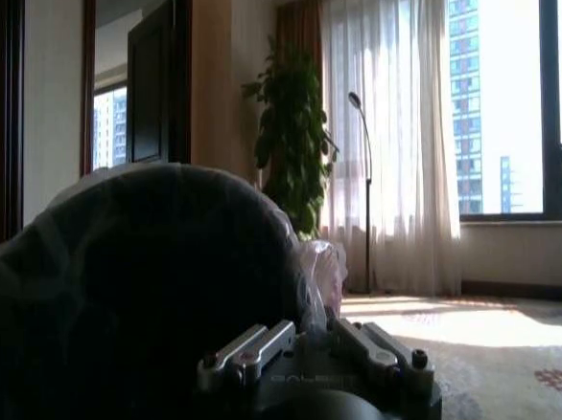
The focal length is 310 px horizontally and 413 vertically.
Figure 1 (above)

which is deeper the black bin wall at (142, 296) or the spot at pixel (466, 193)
The spot at pixel (466, 193) is the farther one.

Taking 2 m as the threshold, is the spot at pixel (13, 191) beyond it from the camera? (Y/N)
N

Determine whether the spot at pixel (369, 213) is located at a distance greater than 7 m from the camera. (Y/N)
N

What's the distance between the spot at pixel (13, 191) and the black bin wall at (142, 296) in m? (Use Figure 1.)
Just about 1.33 m.

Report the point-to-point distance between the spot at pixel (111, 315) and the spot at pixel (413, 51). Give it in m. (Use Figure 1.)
approx 3.21 m

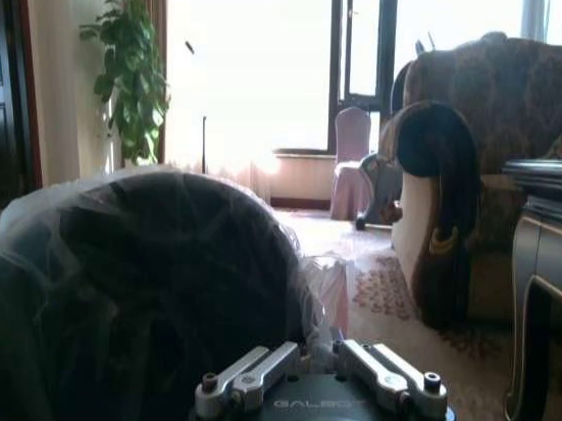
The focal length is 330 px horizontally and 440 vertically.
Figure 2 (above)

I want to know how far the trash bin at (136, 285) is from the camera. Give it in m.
Close to 0.20 m.

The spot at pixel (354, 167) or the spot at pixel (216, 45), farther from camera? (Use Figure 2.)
The spot at pixel (216, 45) is deeper.

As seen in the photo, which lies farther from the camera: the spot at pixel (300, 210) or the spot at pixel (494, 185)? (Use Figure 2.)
The spot at pixel (300, 210) lies farther out.

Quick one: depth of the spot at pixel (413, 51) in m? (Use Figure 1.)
The depth is 2.88 m.

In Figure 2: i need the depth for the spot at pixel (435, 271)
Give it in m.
It's 1.26 m away.

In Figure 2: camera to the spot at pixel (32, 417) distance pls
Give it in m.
About 0.17 m.

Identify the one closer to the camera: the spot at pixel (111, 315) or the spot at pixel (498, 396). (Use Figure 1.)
The spot at pixel (111, 315) is closer to the camera.

